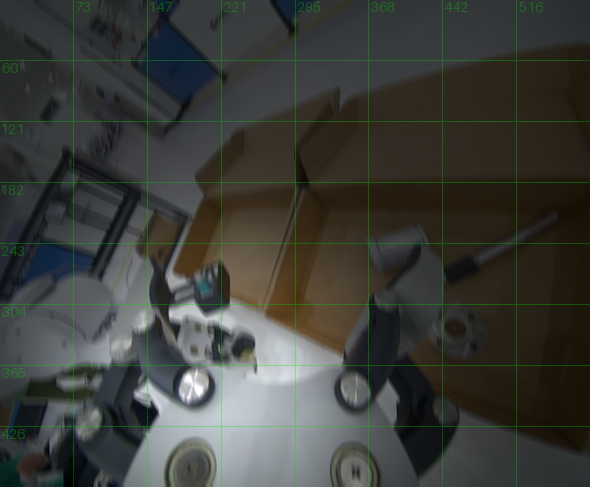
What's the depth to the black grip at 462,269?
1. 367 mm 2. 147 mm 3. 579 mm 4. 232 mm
4. 232 mm
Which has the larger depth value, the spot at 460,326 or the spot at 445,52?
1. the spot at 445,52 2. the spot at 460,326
1. the spot at 445,52
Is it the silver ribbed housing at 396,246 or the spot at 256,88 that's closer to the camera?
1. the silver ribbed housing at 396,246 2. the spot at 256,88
1. the silver ribbed housing at 396,246
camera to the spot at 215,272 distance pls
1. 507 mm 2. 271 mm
2. 271 mm
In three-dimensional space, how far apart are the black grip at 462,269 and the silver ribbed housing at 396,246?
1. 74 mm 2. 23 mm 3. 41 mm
1. 74 mm
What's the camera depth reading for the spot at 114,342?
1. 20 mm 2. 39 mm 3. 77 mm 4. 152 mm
3. 77 mm
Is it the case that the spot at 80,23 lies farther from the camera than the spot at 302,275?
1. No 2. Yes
2. Yes
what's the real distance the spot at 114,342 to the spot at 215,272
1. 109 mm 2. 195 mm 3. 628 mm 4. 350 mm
2. 195 mm
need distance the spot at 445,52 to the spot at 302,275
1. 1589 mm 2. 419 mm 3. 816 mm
1. 1589 mm
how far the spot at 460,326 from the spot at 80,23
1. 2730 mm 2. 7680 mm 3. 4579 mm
3. 4579 mm
